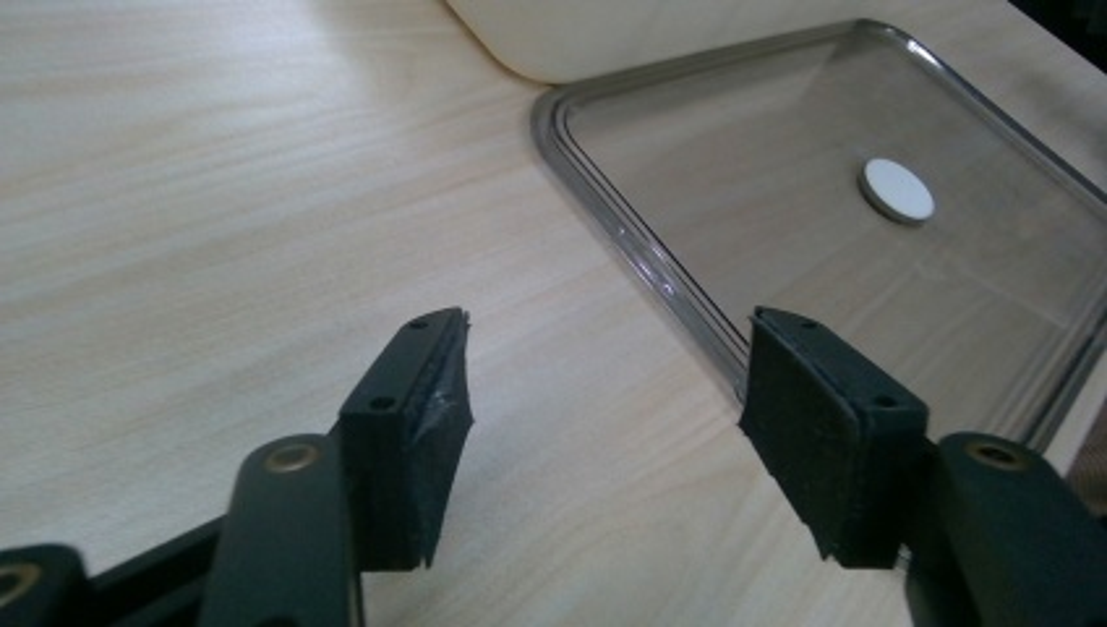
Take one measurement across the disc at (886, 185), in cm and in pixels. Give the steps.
Actual size ≈ 3.5 cm
Edge pixels: (862, 167), (927, 216)
Size in pixels = √((927 - 862)² + (216 - 167)²) = 81 px
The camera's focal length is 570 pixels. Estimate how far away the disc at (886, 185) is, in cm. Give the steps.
Distance = focal length · actual size / size in pixels = 570 · 3.5 / 81 = 24.6 cm
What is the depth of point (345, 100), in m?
0.187
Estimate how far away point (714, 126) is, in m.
0.246
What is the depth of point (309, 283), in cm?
15.1
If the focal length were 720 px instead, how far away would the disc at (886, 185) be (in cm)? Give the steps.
Distance = focal length · actual size / size in pixels = 720 · 3.5 / 81 = 31.1 cm
